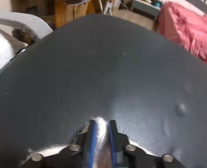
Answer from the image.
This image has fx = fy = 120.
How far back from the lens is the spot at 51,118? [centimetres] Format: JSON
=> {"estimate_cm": 13.9}
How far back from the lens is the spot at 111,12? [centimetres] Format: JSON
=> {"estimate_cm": 183.0}
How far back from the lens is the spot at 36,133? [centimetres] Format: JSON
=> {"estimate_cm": 12.3}
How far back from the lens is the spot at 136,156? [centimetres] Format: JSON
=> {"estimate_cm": 6.5}
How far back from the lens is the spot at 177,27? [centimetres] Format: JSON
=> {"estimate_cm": 75.7}
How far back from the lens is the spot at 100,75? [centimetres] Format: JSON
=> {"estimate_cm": 19.7}
